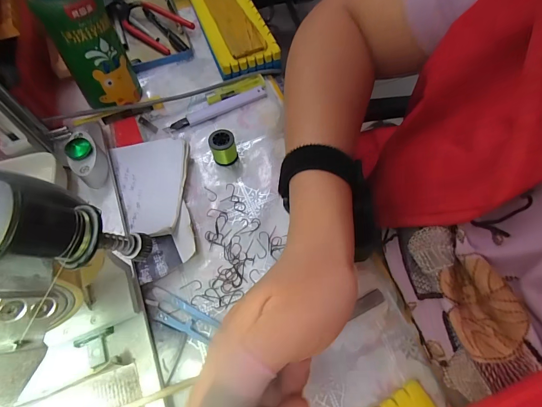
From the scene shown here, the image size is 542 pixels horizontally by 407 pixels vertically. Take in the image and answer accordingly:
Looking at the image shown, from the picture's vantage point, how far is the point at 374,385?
0.250 m

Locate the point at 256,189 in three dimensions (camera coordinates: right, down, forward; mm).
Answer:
(-15, -15, 337)

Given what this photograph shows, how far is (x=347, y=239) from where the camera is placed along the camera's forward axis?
184 mm

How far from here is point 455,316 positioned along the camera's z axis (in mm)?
202

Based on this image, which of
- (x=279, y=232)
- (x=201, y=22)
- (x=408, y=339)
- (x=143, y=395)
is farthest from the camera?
(x=201, y=22)

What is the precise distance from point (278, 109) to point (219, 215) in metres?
0.154

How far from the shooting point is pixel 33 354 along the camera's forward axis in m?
0.117

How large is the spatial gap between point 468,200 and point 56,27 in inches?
15.12

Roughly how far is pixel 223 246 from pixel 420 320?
181 mm

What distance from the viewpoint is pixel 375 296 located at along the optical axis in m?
0.274

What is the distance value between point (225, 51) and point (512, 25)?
0.314 m

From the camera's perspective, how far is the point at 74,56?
0.327 metres

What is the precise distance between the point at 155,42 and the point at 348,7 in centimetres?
29.8

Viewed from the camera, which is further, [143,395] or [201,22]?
[201,22]

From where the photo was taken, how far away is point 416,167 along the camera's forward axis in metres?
0.263

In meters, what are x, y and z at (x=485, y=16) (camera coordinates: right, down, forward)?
(0.128, -0.111, 0.189)

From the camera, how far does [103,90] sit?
0.366 meters

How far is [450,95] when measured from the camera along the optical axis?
22.5 centimetres

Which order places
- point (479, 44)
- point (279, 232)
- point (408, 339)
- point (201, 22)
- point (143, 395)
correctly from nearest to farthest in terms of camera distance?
point (479, 44), point (143, 395), point (408, 339), point (279, 232), point (201, 22)

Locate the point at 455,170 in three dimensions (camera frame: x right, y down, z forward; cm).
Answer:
(13.0, -2.4, 22.4)

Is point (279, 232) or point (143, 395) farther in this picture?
point (279, 232)

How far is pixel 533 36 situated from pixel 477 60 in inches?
1.30

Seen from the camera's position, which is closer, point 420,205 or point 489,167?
point 489,167
